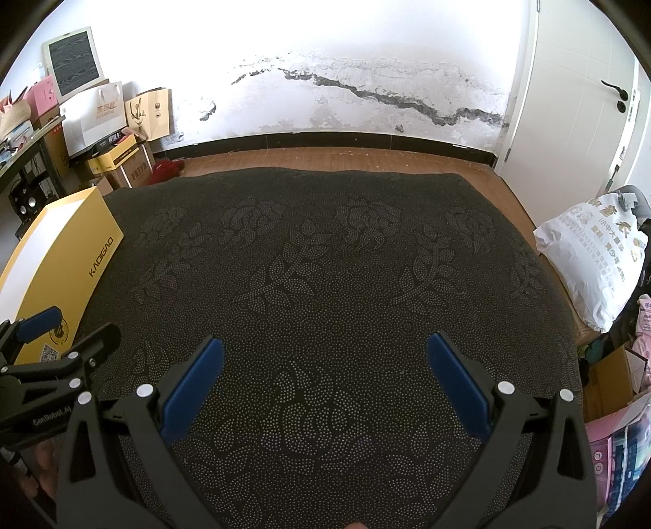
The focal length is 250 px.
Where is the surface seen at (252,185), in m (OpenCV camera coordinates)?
(-0.125, -0.134, 0.386)

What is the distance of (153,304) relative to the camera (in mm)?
243

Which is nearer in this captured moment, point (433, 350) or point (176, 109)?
point (433, 350)

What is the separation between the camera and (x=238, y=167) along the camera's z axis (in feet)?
4.318

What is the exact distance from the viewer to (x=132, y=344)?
0.677 ft

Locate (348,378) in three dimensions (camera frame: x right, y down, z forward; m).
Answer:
(0.018, 0.097, 0.201)

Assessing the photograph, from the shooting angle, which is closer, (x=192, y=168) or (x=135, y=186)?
(x=135, y=186)

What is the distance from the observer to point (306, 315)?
24.1 centimetres

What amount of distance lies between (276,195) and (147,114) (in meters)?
1.465

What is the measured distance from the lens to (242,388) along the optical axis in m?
0.192

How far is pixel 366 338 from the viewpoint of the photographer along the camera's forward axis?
22.6cm

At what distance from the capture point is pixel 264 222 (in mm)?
327

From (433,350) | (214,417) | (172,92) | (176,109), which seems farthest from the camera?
(176,109)

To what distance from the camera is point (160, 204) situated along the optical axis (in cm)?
36.9

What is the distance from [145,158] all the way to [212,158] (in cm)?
46.5

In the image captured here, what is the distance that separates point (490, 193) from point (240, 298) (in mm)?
1491

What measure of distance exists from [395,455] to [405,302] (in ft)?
0.500

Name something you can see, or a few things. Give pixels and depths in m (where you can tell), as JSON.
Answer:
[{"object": "yellow box", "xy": [68, 260]}, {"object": "white printed plastic bag", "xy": [594, 256]}, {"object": "cloth", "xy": [325, 265], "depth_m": 0.281}, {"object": "white door", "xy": [570, 101]}]
